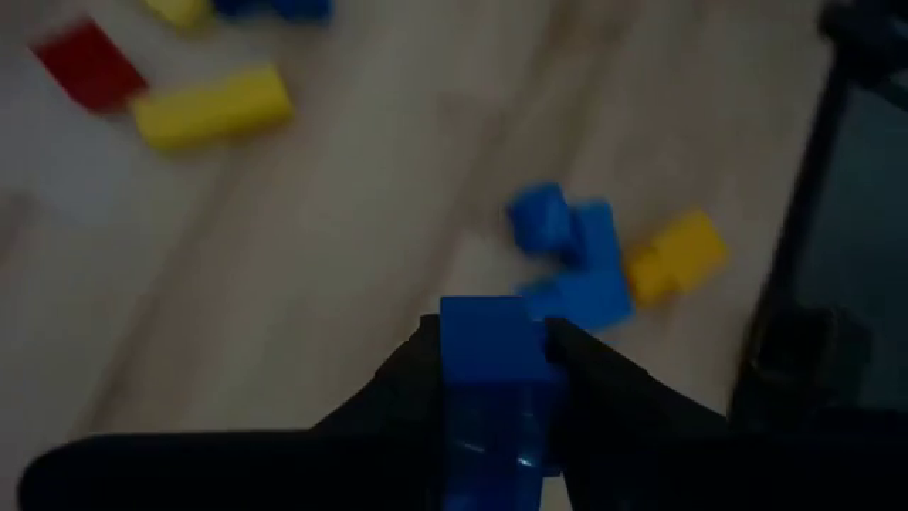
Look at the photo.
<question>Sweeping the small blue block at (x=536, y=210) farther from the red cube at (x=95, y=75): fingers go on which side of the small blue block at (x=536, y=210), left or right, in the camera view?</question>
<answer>Left.</answer>
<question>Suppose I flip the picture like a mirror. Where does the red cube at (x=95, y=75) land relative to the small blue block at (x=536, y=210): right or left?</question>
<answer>Right.</answer>
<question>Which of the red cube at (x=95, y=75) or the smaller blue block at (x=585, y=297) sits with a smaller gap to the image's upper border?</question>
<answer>The red cube.</answer>
